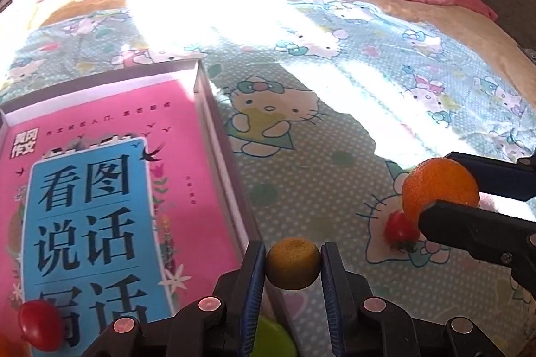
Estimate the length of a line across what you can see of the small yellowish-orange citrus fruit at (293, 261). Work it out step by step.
Physical size: about 2.2 cm
Opposite edges: (293, 237), (293, 290)
Apparent size = 290 - 237 = 53 px
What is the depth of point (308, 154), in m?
0.24
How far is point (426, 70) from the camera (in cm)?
39.3
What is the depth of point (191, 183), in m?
0.19
